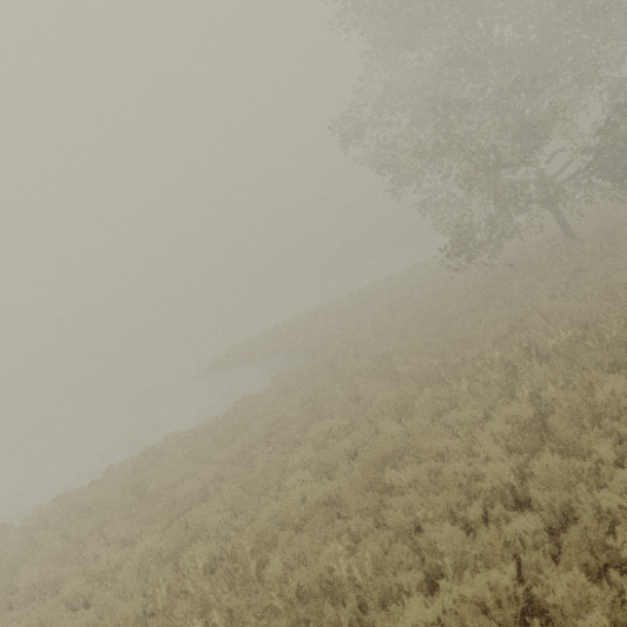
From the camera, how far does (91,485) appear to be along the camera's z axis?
58.3 ft

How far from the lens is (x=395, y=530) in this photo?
29.4ft

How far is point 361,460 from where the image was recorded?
38.1 feet

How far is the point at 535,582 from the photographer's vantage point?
7069 mm

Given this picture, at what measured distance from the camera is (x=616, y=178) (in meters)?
21.6

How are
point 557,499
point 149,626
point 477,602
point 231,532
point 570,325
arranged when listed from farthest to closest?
point 570,325 > point 231,532 > point 149,626 > point 557,499 > point 477,602

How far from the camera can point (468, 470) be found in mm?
8960

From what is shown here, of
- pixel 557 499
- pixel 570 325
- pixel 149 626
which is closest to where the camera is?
pixel 557 499

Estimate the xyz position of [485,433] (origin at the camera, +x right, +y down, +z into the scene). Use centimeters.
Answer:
(296, 207, 1028)

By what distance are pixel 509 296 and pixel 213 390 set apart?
15775mm

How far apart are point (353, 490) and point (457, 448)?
81.6 inches

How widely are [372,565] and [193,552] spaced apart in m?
3.30

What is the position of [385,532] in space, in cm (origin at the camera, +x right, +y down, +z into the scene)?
(102, 332, 888)

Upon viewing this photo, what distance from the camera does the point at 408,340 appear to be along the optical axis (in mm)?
19270

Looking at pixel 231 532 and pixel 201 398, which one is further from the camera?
pixel 201 398

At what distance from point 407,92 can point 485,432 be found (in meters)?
24.0

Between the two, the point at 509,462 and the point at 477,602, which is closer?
the point at 477,602

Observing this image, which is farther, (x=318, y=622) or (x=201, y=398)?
(x=201, y=398)

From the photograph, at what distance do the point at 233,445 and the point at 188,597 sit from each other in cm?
643

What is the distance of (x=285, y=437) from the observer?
1452 cm
